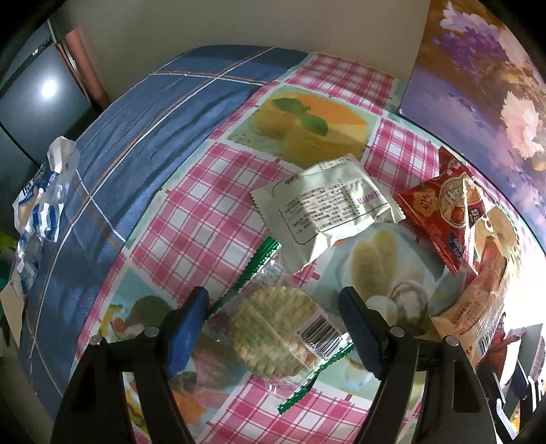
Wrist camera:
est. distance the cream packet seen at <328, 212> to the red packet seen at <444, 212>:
3.4 in
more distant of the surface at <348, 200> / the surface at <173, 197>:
the surface at <173, 197>
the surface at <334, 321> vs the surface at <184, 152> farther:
the surface at <184, 152>
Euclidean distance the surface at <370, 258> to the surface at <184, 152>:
6.9 in
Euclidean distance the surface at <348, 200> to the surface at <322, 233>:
1.1 in
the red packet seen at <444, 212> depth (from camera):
4.3 in
